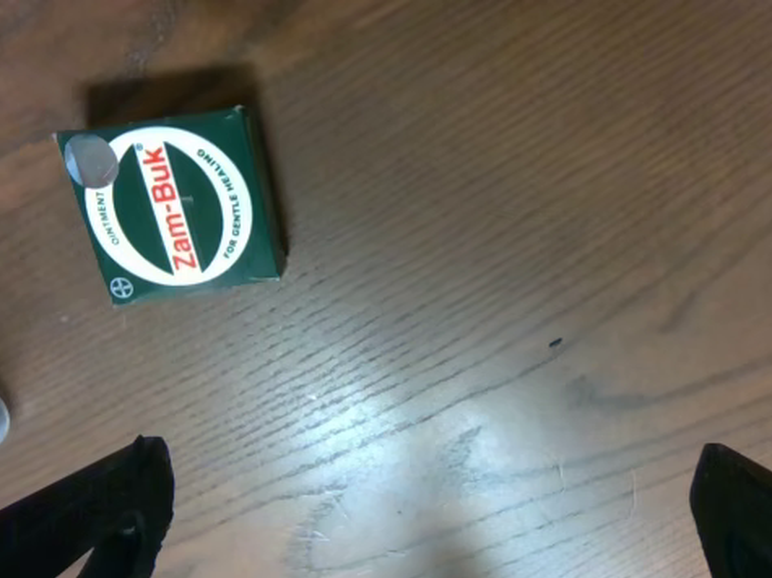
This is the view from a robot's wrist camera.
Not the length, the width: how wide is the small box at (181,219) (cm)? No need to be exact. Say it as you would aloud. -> Six centimetres
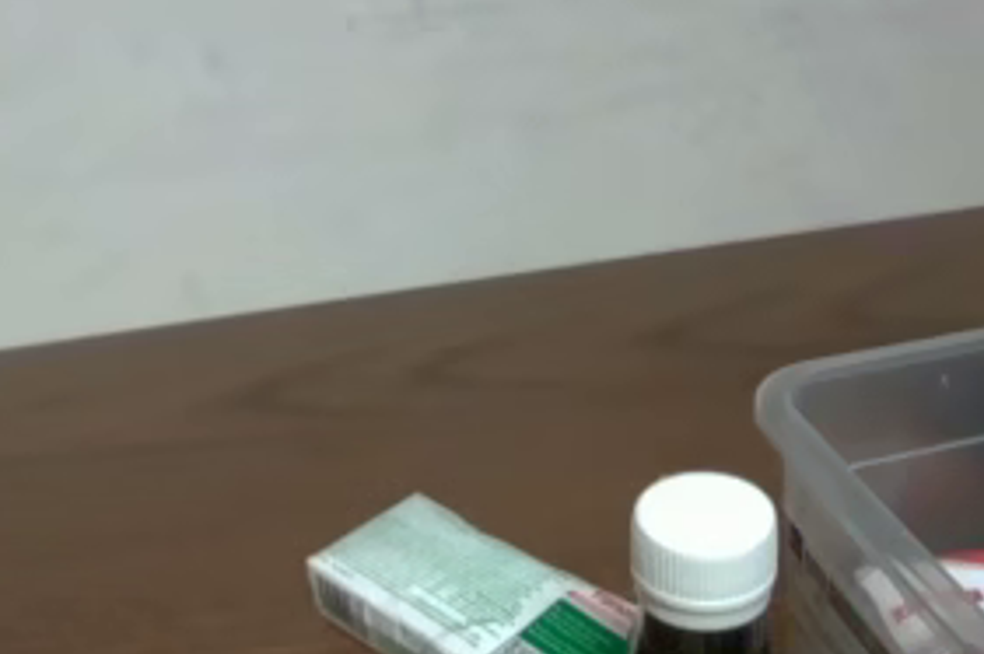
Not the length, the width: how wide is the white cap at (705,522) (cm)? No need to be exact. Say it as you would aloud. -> Three centimetres
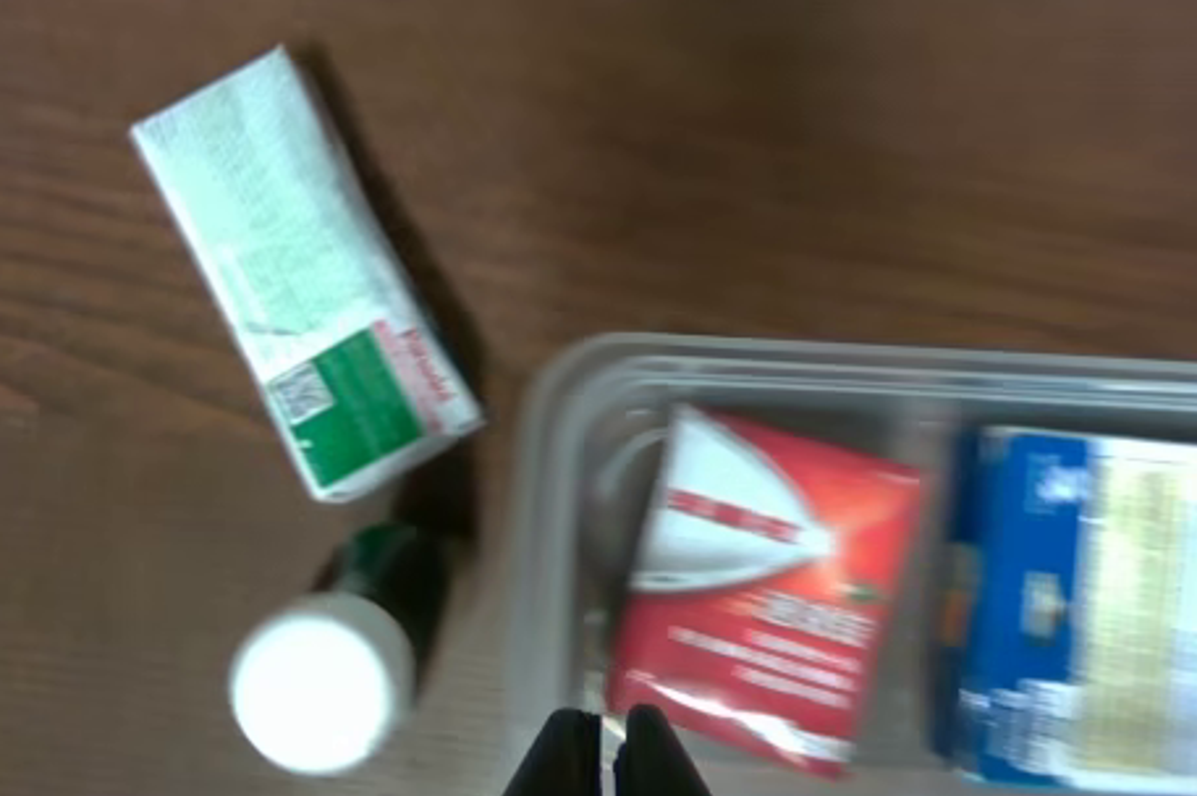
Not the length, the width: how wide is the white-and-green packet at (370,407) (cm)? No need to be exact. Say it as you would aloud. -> Five centimetres
